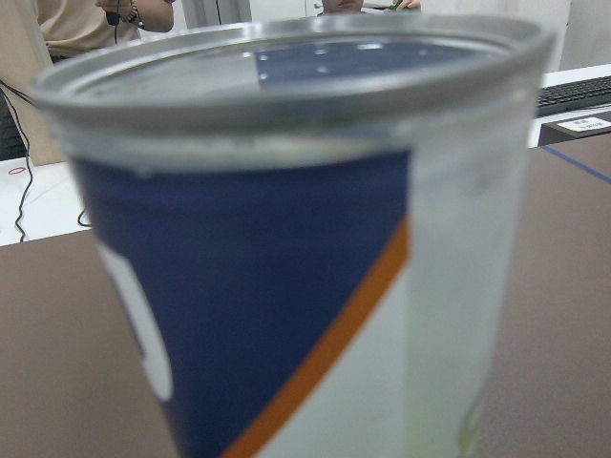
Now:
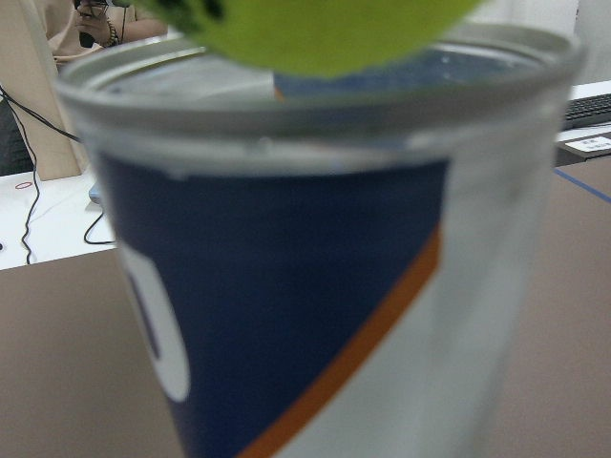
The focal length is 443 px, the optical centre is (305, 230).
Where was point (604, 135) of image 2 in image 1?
[595, 115]
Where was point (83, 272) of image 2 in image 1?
[77, 249]
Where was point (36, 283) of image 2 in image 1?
[31, 260]
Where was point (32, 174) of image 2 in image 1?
[25, 159]
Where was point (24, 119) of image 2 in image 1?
[16, 104]
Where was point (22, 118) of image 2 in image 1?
[14, 103]
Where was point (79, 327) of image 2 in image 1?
[74, 301]
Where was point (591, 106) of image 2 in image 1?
[584, 89]
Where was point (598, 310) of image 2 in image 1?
[588, 279]
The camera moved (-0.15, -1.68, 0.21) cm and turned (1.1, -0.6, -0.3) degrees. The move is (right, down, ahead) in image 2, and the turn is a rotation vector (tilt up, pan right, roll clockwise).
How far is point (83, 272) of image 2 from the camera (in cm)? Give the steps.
In image 1: (77, 249)
Lens distortion: small
Without the rotation = (77, 249) rotated by (-1.1, 0.6, 0.3) degrees = (82, 256)
Disparity in y = 256 - 272 = -16 px
Pixels from centre = 256 - 230 = 26 px
Depth = (focal length * move down - pixels from centre * move ahead) / disparity = (443 * (-1.68) - 26 * 0.21) / (-16) = (-744.24 - 5.46) / (-16) = -749.7 / (-16) = 46.9 cm
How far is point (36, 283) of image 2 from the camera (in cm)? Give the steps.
In image 1: (31, 260)
Lens distortion: small
Without the rotation = (31, 260) rotated by (-1.1, 0.6, 0.3) degrees = (37, 267)
Disparity in y = 267 - 283 = -16 px
Pixels from centre = 267 - 230 = 37 px
Depth = (focal length * move down - pixels from centre * move ahead) / disparity = (443 * (-1.68) - 37 * 0.21) / (-16) = (-744.24 - 7.77) / (-16) = -752.01 / (-16) = 47.0 cm
